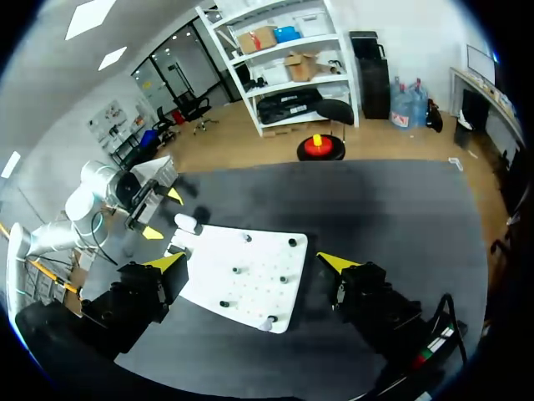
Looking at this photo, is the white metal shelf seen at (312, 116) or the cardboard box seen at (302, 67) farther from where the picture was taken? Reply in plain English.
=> The white metal shelf sits farther back.
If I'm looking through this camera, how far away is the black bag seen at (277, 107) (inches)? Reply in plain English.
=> About 70 in from the camera.
